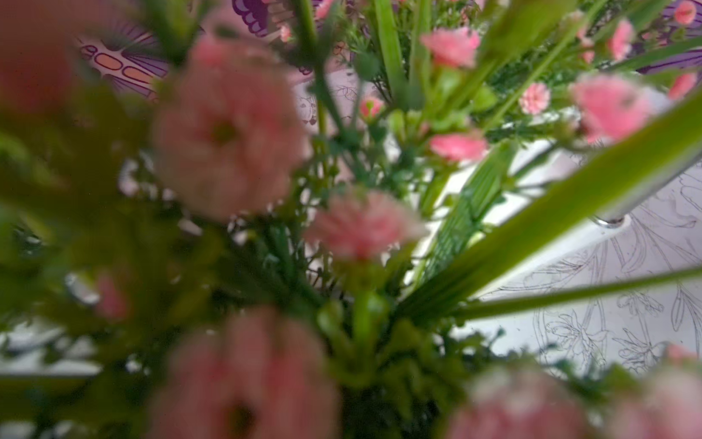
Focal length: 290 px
The estimated depth of pixel (666, 348) from the camera is 26.1 cm.
The estimated depth of pixel (629, 270) from the camera is 29.6 cm.
The estimated depth of pixel (629, 323) from the camera is 27.1 cm.
The estimated depth of pixel (470, 314) from the camera is 7.4 cm.
The estimated depth of pixel (656, 332) from the camera is 26.8 cm.
The estimated depth of pixel (629, 294) from the camera is 28.4 cm.
The camera depth at pixel (219, 433) is 4.6 cm.
